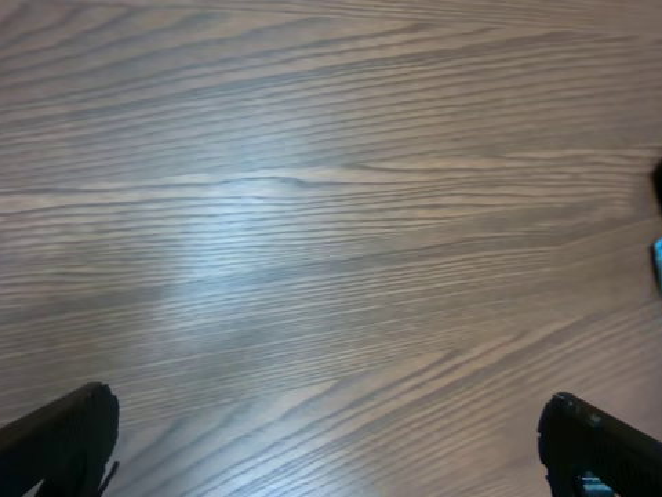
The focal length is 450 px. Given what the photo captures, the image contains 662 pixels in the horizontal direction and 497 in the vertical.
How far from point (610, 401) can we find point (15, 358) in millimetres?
507

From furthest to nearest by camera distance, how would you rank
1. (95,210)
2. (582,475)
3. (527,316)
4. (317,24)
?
(527,316) > (317,24) > (95,210) > (582,475)

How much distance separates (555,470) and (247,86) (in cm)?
31.0

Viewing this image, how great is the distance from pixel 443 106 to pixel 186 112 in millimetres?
215

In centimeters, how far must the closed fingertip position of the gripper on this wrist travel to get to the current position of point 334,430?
26.4

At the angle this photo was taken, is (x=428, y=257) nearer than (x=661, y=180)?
Yes

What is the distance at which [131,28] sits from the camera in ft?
1.00

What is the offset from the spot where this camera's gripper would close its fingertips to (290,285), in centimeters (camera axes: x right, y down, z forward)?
(-2.9, -0.7, 23.7)

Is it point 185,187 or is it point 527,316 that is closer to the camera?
point 185,187

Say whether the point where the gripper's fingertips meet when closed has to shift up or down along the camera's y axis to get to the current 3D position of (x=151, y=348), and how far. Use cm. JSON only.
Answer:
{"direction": "down", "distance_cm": 3.2}

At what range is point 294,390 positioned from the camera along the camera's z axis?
1.079 feet

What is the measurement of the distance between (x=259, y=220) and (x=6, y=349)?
176mm

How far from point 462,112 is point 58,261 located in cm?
33.7

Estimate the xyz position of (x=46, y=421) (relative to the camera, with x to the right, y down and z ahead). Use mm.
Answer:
(-47, 29, 73)

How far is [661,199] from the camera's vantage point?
48.5 cm

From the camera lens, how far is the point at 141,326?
11.60 inches

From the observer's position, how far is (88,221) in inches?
11.32

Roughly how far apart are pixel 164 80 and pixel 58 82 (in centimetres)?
6.5

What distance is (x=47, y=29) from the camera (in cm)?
28.6

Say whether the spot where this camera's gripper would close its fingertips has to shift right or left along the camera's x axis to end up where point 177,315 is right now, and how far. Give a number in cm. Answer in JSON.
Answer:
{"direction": "left", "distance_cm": 10.3}

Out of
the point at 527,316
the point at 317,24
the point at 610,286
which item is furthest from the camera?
the point at 610,286

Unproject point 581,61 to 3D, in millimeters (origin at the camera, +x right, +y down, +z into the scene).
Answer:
(256, -191, 455)

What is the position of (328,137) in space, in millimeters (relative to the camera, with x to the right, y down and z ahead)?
(-2, -87, 350)

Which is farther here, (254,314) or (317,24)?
(317,24)

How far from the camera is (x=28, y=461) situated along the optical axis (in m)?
0.07

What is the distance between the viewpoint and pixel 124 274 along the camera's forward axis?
0.961ft

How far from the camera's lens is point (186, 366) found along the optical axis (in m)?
0.30
